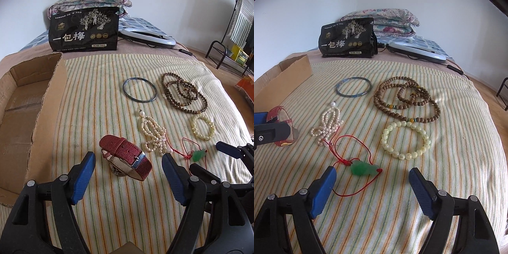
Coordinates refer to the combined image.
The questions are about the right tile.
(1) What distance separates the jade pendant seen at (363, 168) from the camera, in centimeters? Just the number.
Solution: 12.3
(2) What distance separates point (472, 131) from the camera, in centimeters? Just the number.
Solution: 16.6
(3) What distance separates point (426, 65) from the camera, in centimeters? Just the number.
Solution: 34.5
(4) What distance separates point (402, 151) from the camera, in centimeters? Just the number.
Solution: 13.9
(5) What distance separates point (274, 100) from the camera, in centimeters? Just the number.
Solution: 17.0
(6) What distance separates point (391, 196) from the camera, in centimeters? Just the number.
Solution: 10.5
